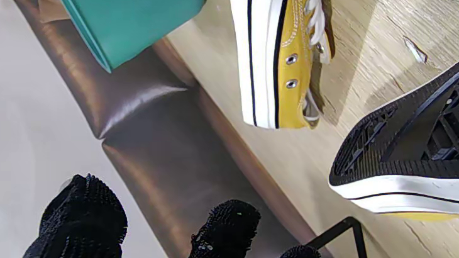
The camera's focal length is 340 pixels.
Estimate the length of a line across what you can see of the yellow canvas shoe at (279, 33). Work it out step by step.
Actual span ≈ 6.6 cm
Edge pixels: (236, 34), (325, 33)
Span in the image = √((325 - 236)² + (34 - 33)²) = 89 px
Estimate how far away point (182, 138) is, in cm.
65.4
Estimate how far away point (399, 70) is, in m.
0.22
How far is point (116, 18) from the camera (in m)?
0.37
